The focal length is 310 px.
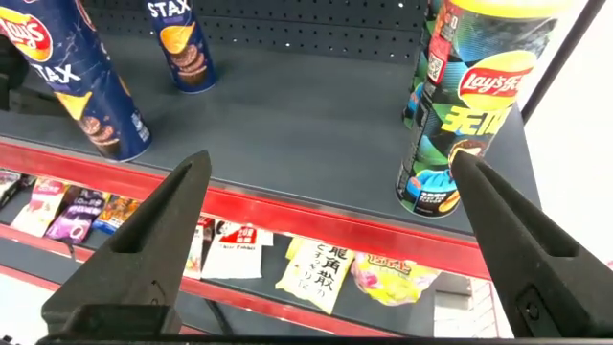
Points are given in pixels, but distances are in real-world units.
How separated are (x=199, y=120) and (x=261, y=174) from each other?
5.59 inches

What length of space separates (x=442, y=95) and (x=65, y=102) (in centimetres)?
34.9

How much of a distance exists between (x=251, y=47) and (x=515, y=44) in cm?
46.5

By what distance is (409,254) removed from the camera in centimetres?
31.7

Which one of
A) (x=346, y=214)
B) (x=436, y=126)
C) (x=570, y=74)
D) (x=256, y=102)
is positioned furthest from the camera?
(x=570, y=74)

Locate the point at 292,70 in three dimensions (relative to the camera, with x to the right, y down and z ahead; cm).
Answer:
(-1.8, -16.5, 50.0)

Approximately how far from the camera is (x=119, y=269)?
0.234 ft

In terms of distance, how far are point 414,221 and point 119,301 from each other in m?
0.28

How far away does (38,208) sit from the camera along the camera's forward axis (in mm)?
853

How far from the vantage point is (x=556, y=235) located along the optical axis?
3.17 inches

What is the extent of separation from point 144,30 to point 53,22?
0.38 m

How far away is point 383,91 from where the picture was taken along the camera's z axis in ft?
1.47

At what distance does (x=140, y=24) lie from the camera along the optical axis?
59.2 centimetres

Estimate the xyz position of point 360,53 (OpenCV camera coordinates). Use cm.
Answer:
(9.1, -19.5, 50.4)

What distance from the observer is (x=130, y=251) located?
80 mm

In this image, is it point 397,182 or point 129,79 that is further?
point 129,79

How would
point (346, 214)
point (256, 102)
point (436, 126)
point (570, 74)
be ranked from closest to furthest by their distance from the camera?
point (436, 126)
point (346, 214)
point (256, 102)
point (570, 74)

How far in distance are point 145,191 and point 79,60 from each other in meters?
0.16

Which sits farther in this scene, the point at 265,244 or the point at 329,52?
the point at 265,244

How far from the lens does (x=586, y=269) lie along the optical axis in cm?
7.1

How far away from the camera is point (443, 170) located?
251 millimetres

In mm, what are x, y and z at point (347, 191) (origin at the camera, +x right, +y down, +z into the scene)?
(46, 18, 336)
